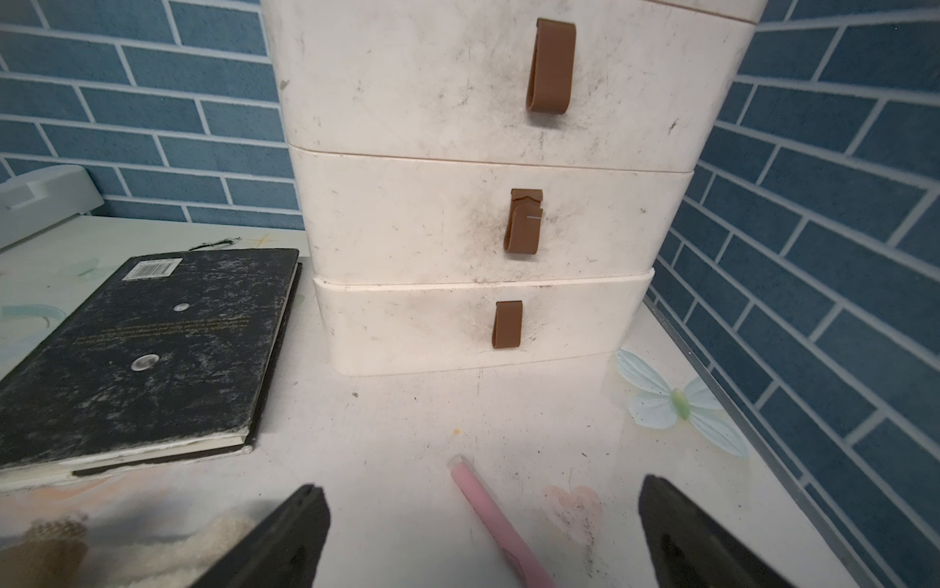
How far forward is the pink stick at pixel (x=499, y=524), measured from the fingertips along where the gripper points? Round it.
Approx. 2 inches.

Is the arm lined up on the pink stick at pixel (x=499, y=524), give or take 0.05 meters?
no

